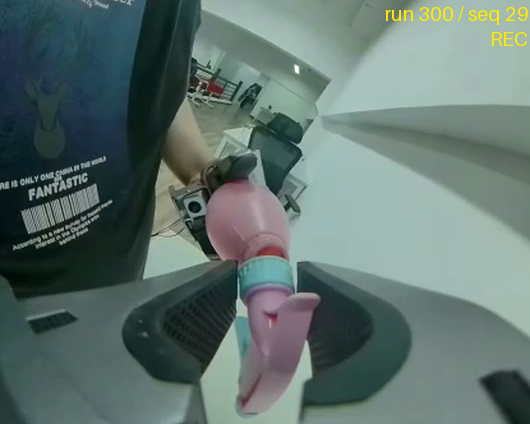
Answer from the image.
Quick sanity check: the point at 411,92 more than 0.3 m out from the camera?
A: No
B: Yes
B: Yes
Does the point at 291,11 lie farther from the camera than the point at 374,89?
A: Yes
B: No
A: Yes
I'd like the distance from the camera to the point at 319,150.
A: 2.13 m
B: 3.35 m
A: 2.13 m
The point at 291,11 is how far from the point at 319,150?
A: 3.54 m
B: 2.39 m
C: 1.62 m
B: 2.39 m
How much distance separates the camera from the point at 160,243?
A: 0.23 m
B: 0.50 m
B: 0.50 m
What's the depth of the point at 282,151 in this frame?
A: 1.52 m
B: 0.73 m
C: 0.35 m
A: 1.52 m
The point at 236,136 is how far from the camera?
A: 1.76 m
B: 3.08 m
A: 1.76 m
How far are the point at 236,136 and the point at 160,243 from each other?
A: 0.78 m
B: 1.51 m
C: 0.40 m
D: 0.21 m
B: 1.51 m
